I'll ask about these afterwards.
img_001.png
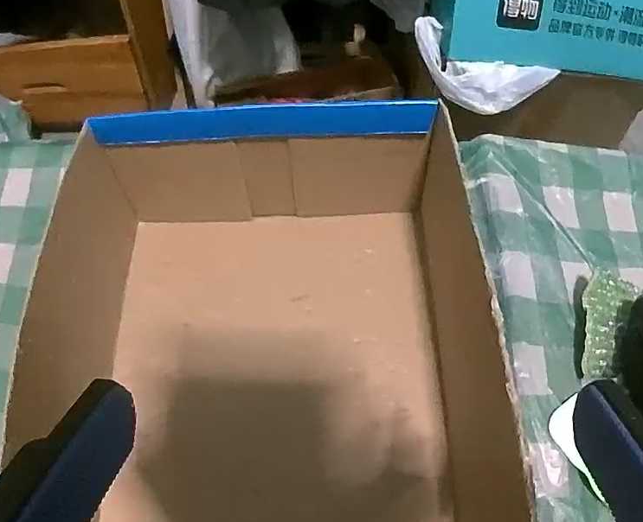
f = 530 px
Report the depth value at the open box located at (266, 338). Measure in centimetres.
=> 35.0
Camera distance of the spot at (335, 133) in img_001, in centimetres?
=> 32.0
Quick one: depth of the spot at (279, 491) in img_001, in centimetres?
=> 29.9
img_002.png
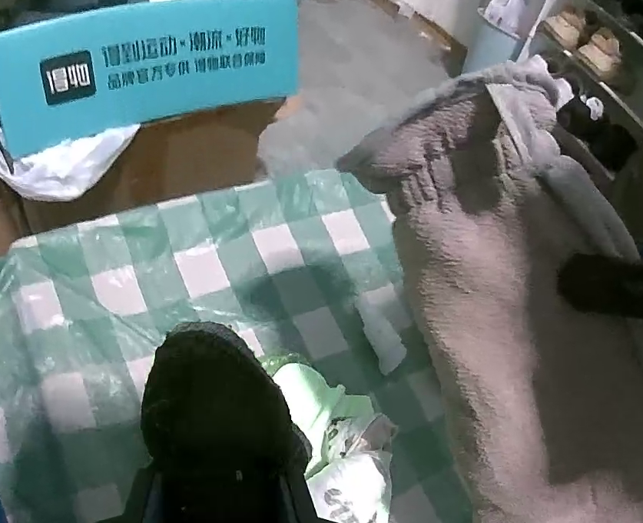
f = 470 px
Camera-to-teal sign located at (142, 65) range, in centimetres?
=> 43.8
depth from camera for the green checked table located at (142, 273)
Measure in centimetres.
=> 29.9
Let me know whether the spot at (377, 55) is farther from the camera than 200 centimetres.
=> No
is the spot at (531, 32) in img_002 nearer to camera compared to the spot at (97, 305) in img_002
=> No
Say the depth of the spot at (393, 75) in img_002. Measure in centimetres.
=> 135.5
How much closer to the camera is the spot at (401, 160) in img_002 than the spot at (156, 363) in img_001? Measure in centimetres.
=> 18.7
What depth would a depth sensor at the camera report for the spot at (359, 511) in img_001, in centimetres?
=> 29.1
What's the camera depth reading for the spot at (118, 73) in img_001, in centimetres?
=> 78.8
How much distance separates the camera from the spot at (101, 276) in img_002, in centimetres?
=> 28.5
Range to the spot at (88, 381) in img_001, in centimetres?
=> 30.1
